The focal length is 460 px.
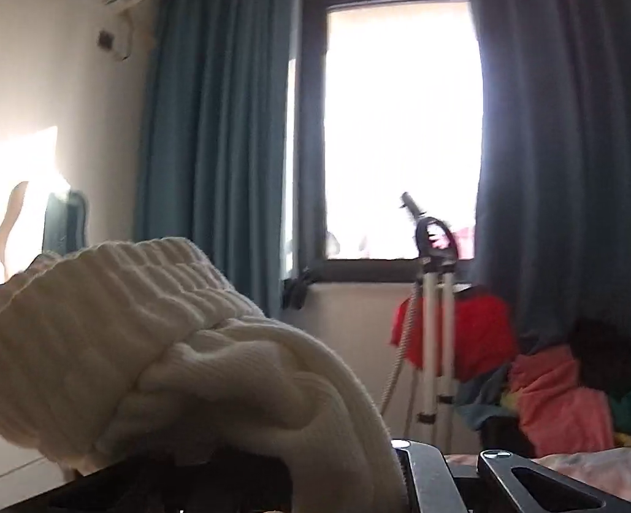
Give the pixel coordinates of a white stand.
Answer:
(430, 328)

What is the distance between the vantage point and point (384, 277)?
1.84 m

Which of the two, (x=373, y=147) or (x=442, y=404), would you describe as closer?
(x=442, y=404)

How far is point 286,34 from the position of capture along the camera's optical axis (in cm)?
195.4

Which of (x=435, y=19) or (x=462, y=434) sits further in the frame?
(x=435, y=19)

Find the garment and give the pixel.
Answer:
[176, 353]

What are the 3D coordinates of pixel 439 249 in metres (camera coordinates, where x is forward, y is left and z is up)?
(1.290, -0.357, 0.025)

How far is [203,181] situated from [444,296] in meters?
1.20

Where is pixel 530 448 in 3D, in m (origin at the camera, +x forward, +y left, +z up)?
(1.131, -0.621, -0.539)

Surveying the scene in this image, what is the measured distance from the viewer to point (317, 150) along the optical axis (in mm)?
2035

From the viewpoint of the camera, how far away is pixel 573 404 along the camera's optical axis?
3.827ft

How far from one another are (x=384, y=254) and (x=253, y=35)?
1.17 meters

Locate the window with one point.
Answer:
(397,132)

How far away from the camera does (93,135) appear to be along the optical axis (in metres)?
1.84

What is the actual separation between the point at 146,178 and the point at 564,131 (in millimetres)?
1840

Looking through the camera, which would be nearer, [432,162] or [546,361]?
[546,361]

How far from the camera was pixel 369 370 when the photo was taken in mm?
1792

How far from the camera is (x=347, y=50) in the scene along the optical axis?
200.2 centimetres

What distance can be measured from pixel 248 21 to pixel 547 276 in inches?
66.88

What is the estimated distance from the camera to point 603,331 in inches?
54.88
